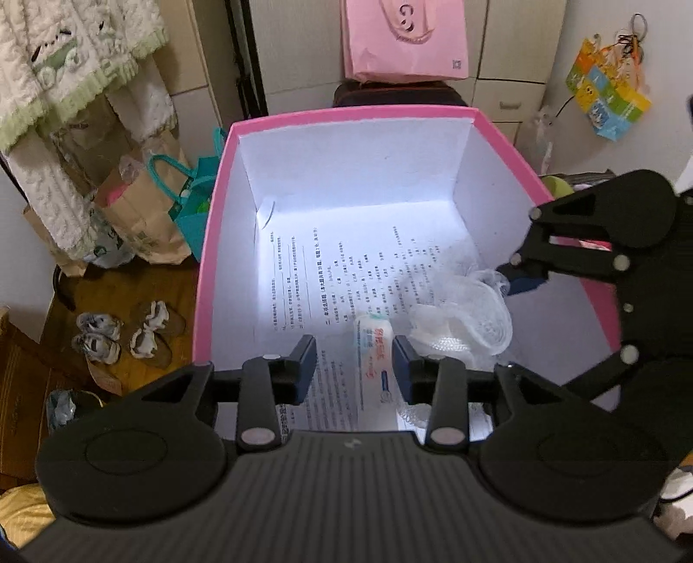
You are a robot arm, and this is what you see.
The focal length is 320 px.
For this image, is the small tissue pack near (373, 341) less than 10cm away from the camera? Write 1 for yes and 0 for no.
Answer: 0
i need the depth for the pink box near (510, 153)
Answer: ~20.7cm
How big is the depth gap between the point at (386, 268) and the point at (497, 183)?
Answer: ~4.7cm
In this picture, how far from the camera is the point at (207, 274)?
Answer: ~14.6cm
Does the point at (130, 176) lie farther from the camera than the point at (535, 263)? Write 1 for yes and 0 for no.
Answer: 1
Between the small tissue pack near (373, 341) and the pink box near (510, 153), what's the distance?
Answer: ~16.5cm
What's the depth to the point at (478, 205)?
Answer: ~26.4cm
Estimate, in the real 3D scene, the distance from the point at (535, 263) to the point at (205, 148).
Answer: ~113.3cm
